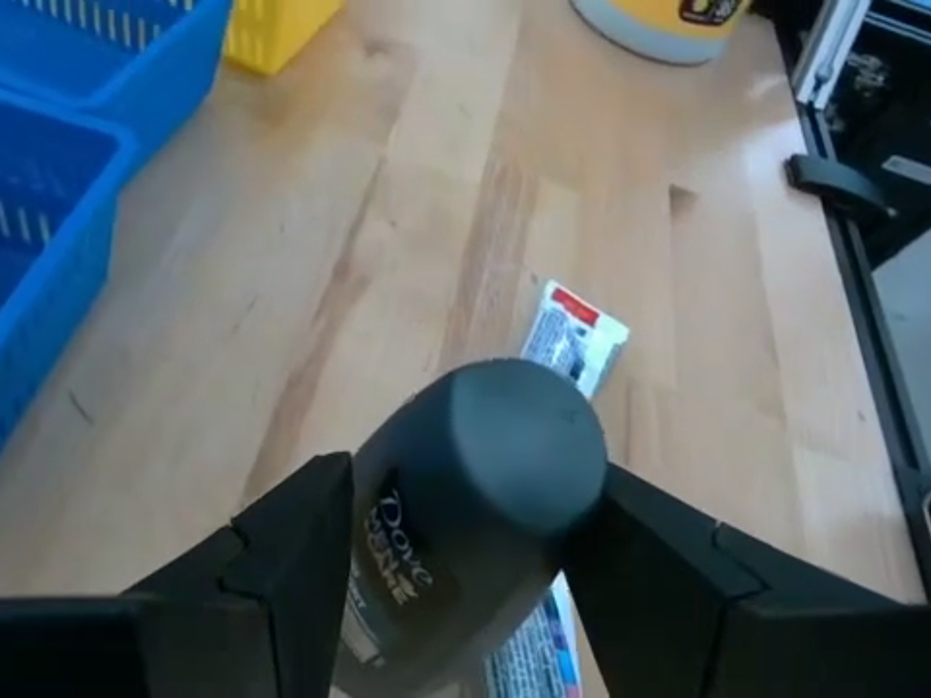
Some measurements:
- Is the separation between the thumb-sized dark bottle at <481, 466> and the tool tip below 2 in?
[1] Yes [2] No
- 1
